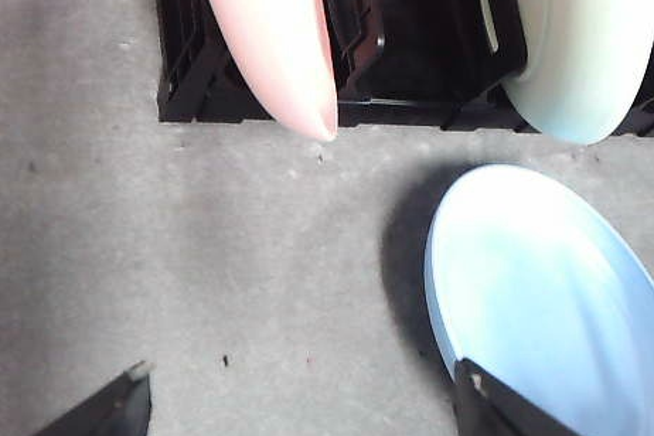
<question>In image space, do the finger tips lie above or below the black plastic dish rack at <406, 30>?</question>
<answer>Below.</answer>
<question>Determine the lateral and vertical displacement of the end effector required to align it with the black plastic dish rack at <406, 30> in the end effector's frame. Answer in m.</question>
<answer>right by 0.061 / up by 0.046</answer>
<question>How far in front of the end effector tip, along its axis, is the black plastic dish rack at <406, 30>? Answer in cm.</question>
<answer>30.0</answer>
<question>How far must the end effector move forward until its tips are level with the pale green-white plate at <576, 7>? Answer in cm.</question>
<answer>17.2</answer>
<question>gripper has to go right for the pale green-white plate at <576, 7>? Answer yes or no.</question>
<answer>Yes.</answer>
